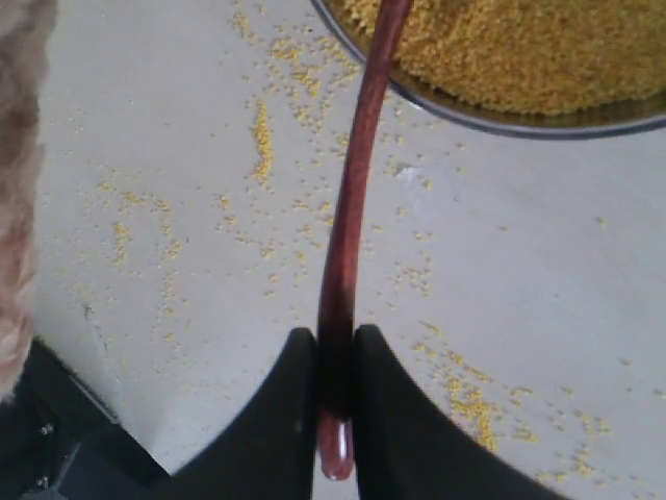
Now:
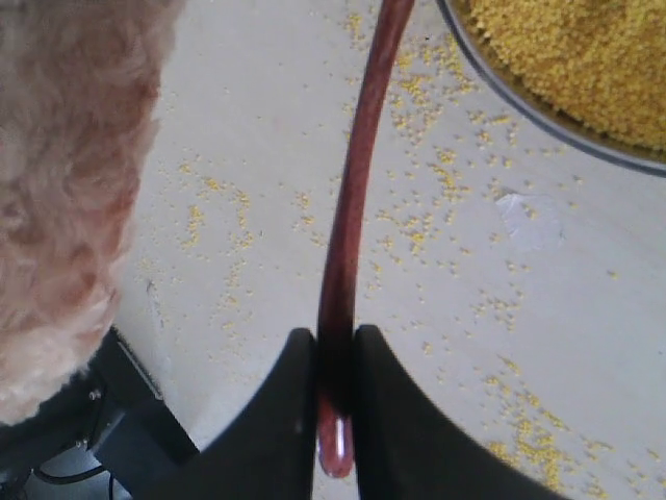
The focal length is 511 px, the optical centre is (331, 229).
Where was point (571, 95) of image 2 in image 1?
[444, 72]
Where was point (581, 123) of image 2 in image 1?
[456, 98]
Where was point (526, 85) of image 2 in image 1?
[403, 68]
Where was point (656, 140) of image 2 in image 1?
[522, 105]
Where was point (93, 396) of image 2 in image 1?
[45, 431]
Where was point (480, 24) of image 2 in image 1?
[354, 15]
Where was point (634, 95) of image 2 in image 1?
[498, 66]
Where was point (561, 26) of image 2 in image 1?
[428, 9]
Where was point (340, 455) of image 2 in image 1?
moved
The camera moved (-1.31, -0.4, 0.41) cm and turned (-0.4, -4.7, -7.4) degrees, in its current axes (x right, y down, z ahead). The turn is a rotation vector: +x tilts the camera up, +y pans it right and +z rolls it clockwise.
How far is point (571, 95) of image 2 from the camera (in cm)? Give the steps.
In image 1: (444, 72)
Lens distortion: small
With the camera's turn undone = (444, 72) rotated by (0.4, 4.7, 7.4) degrees = (509, 83)
Parallax in x = 509 - 571 = -62 px
Pixels from centre = 509 - 331 = 178 px
Depth = (focal length * move right - pixels from centre * move ahead) / parallax = (511 * (-1.31) - 178 * 0.41) / (-62) = (-669.41 - 72.98) / (-62) = -742.39 / (-62) = 12.0 cm
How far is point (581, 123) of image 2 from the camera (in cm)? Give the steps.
In image 1: (456, 98)
Lens distortion: small
With the camera's turn undone = (456, 98) rotated by (0.4, 4.7, 7.4) degrees = (518, 111)
Parallax in x = 518 - 581 = -63 px
Pixels from centre = 518 - 331 = 187 px
Depth = (focal length * move right - pixels from centre * move ahead) / parallax = (511 * (-1.31) - 187 * 0.41) / (-63) = (-669.41 - 76.67) / (-63) = -746.08 / (-63) = 11.8 cm
